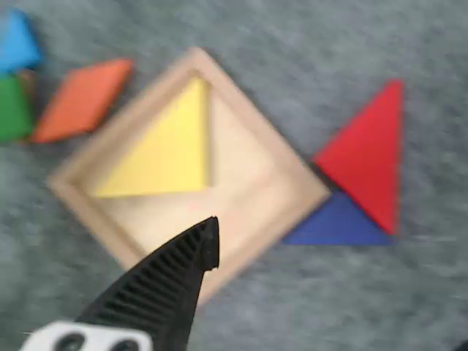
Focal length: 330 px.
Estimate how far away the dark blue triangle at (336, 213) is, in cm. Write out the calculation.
Real size ≈ 3.3 cm
Edges: (336, 191), (336, 244)
Size in the image = 244 − 191 = 53 px
Distance from the camera = focal length × real size / size in the image = 330 × 3.3 / 53 = 20.5 cm
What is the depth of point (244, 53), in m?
0.22
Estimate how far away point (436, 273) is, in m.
0.21
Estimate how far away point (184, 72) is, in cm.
21.2
